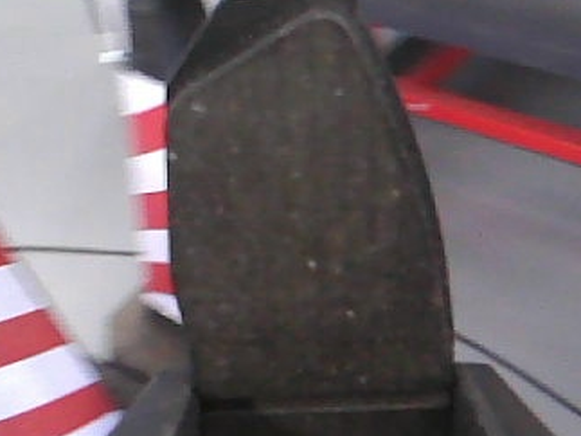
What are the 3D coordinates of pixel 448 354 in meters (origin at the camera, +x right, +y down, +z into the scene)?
(0.021, 0.018, 0.118)

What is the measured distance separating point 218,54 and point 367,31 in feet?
0.06

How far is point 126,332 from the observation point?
1.48m

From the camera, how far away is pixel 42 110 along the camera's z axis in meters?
2.05

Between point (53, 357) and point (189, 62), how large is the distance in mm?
1077

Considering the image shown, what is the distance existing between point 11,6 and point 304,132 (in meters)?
2.52

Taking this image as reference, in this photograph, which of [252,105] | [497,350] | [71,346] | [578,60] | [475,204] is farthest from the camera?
[475,204]

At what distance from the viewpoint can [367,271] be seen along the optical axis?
0.11 m

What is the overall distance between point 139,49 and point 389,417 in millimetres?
1066

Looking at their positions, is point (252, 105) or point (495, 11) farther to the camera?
point (495, 11)

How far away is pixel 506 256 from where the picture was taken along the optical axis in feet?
5.17

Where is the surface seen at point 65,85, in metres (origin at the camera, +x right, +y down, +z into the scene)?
(-0.530, -0.313, 2.123)

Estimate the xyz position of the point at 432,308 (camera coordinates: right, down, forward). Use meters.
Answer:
(0.019, 0.012, 0.116)

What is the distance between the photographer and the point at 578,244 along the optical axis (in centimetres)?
157.5

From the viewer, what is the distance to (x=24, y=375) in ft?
3.60

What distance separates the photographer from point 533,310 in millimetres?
1480

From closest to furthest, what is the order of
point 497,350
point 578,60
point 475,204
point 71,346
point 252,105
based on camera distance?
point 252,105 → point 578,60 → point 71,346 → point 497,350 → point 475,204

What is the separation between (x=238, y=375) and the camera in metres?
0.12

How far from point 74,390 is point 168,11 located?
19.82 inches

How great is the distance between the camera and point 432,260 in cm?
11.5

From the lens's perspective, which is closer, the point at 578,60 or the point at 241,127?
the point at 241,127

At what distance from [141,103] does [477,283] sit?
68.7cm
